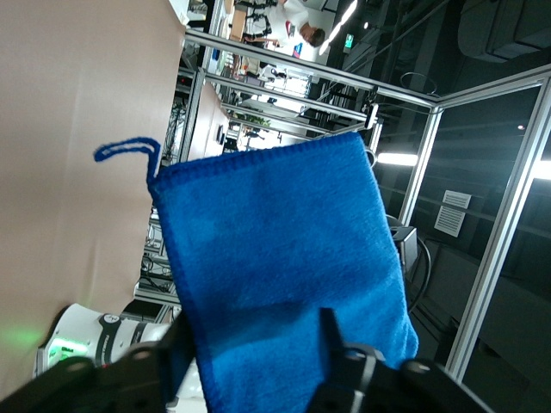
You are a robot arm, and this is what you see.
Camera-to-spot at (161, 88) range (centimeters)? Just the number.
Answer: 126.4
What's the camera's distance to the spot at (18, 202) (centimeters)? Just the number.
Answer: 58.9
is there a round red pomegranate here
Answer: no
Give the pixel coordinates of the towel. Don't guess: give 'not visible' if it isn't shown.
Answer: (275, 259)
